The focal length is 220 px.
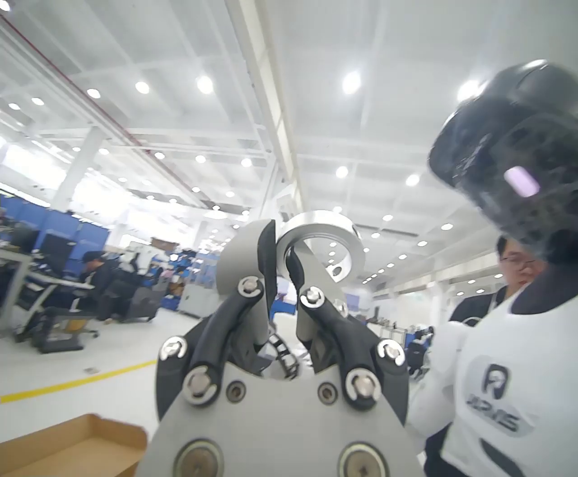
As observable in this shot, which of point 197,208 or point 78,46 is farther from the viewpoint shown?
point 197,208

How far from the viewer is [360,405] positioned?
0.055 meters

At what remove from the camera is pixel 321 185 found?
6.523 meters

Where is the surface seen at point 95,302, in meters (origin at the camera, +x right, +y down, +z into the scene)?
(-2.507, 0.824, 2.784)

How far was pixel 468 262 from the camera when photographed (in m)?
6.559

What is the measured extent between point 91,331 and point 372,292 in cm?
786.2

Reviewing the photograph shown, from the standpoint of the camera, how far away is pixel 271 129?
4603mm

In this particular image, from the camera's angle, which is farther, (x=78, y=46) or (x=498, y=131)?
(x=78, y=46)

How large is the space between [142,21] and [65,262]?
167.10 inches

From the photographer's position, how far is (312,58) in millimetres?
3680

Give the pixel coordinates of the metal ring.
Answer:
(349, 246)

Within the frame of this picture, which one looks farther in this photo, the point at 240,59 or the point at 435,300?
the point at 435,300

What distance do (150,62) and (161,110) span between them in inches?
43.76

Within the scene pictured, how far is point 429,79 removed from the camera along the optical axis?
3.486 m

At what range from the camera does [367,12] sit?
293.0 cm

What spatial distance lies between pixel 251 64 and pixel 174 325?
209.56 inches

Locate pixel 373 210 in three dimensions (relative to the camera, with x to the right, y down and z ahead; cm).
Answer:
(292.2, -98.3, 684.2)

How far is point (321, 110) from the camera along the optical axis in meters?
4.481
